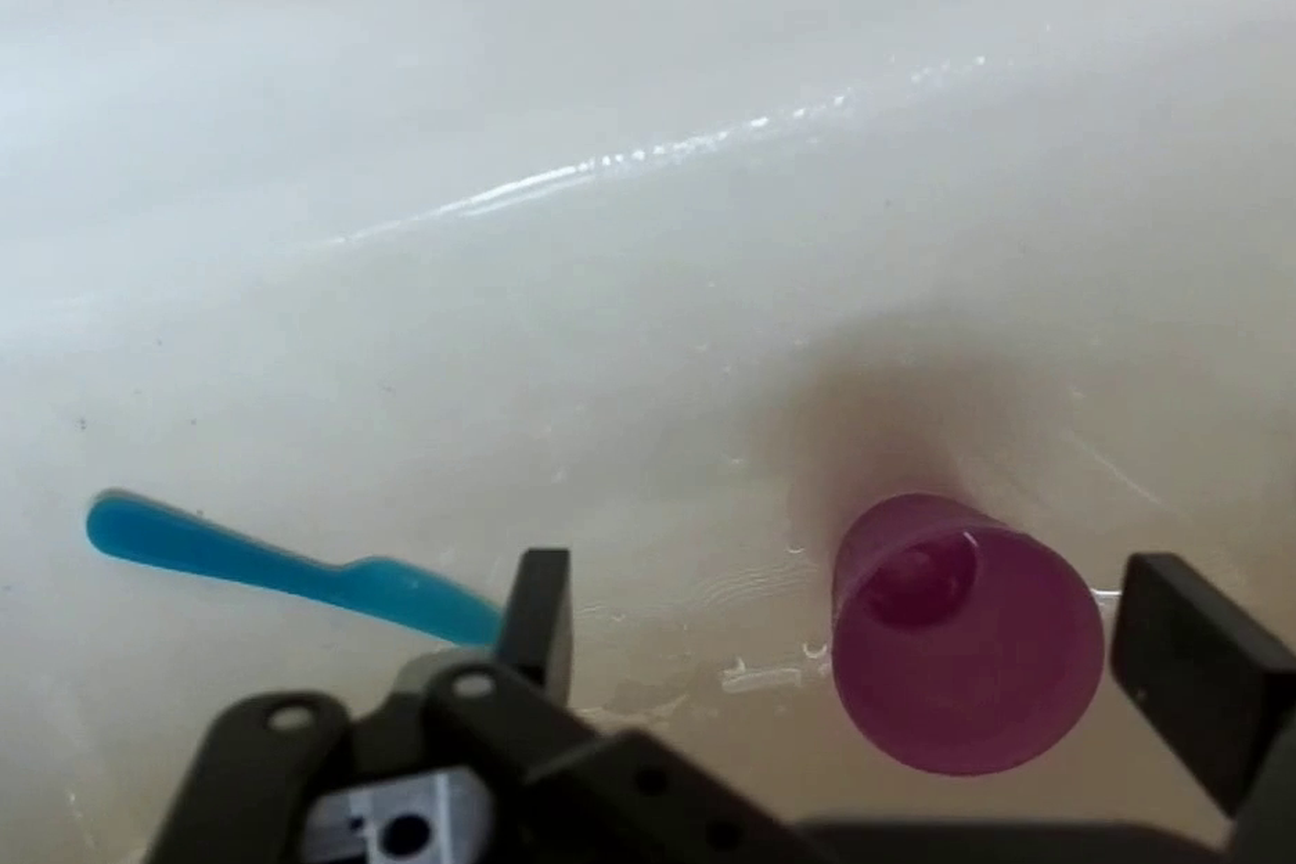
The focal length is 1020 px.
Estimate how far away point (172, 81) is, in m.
0.339
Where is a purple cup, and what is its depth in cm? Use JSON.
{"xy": [964, 669], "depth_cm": 34.2}
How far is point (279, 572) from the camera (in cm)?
38.0
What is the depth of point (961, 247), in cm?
34.5
